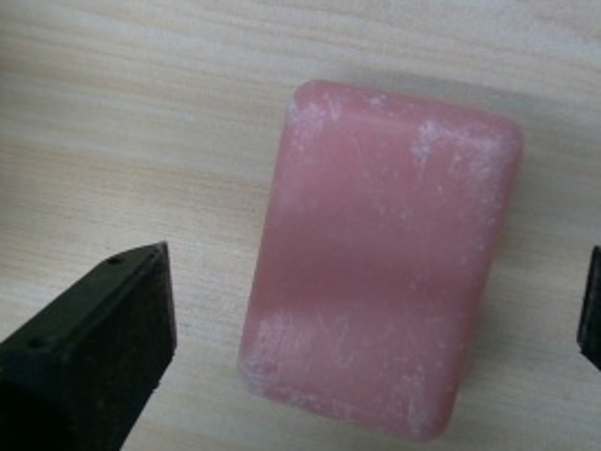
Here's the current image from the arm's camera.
Seen from the camera, of point 98,25 and point 449,98 the further one is point 98,25.
The direct distance between point 449,98 and point 438,116 works out to 0.029 meters.
Point 496,288 has a depth from the camera of 0.126 meters.
By my estimate, point 438,116 is 0.100 meters from the camera.
The Euclidean distance from point 496,288 to point 352,299 measures 0.046 meters.
The real-world distance between point 405,47 and point 542,140 is approximately 0.043 meters.
